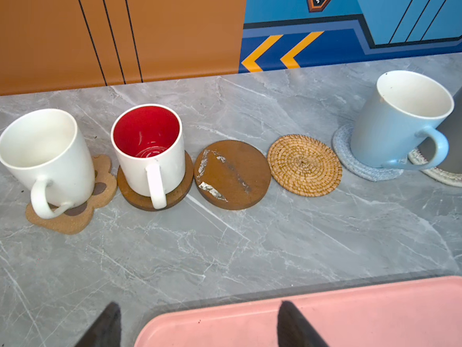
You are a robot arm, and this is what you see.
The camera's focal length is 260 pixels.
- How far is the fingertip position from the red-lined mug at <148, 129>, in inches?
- ~11.0in
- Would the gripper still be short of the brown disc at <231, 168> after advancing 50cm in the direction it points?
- nope
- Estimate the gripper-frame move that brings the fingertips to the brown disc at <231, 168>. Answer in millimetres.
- right: 49mm, down: 84mm, forward: 275mm
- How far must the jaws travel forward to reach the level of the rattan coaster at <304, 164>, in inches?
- ~11.3in
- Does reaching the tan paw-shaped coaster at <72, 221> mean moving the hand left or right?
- left
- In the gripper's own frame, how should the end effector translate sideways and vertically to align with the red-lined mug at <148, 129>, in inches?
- left: 2.5in, down: 1.1in
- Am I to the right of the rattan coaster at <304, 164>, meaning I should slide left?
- nope
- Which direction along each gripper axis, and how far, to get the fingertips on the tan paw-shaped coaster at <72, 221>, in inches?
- left: 6.3in, down: 4.8in, forward: 8.4in
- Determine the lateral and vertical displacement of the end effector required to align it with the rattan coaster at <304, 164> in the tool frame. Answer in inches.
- right: 6.3in, down: 3.3in
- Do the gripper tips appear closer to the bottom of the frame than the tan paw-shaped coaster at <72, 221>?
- yep
